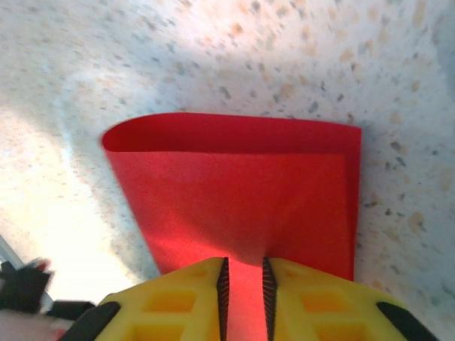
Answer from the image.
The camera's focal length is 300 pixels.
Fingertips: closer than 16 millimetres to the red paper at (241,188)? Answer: No
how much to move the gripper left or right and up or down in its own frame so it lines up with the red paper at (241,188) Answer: Left 1 millimetre; up 21 millimetres
